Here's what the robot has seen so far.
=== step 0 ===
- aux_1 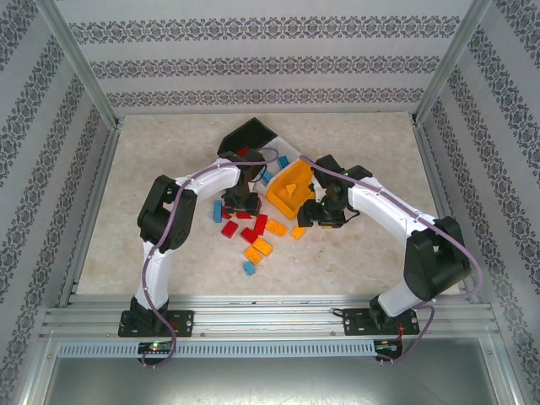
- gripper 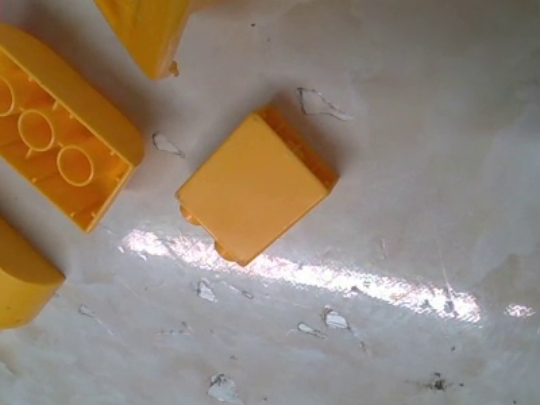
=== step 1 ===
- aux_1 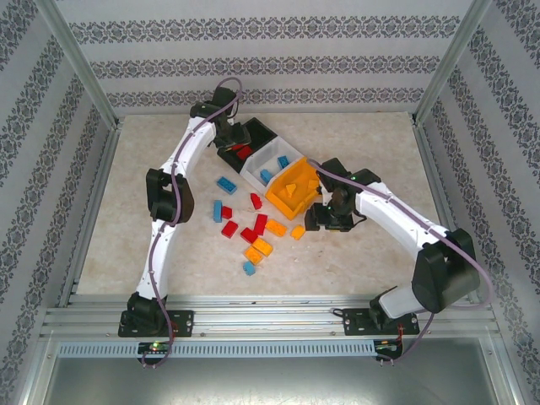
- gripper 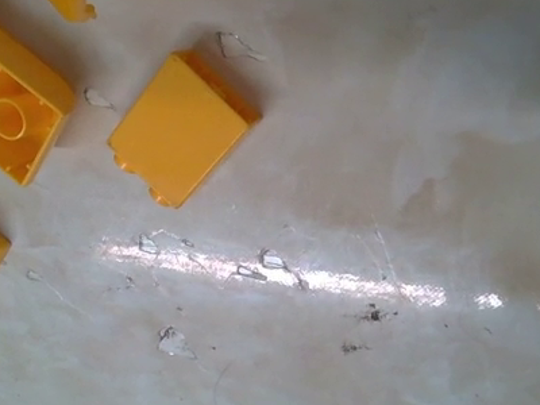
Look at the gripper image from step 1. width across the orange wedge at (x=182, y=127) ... 42 millimeters
